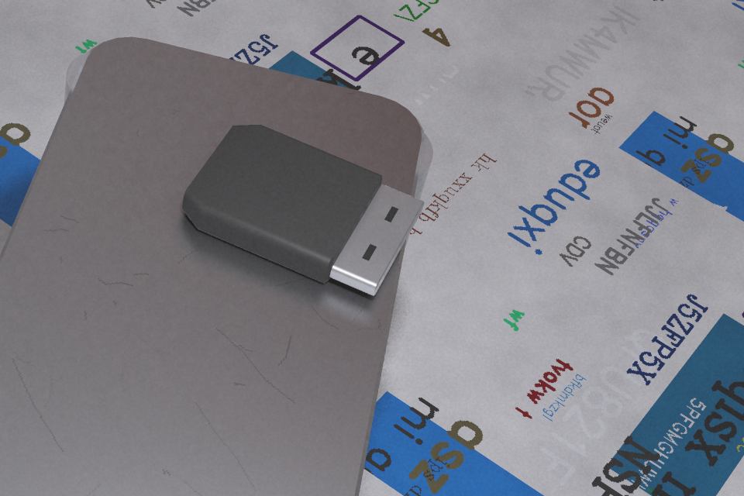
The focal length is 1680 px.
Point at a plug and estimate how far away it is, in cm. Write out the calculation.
Position in the image: (301, 208)
Endpoints: (204, 165), (399, 249)
Span in pixels = √((399 − 204)² + (249 − 165)²) = 212 px
Physical span ≈ 5.3 cm
Depth = focal length × physical span / span in pixels = 1680 × 5.3 / 212 = 42.0 cm
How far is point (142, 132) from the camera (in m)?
0.430
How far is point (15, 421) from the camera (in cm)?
36.2
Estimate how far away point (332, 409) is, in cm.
38.1
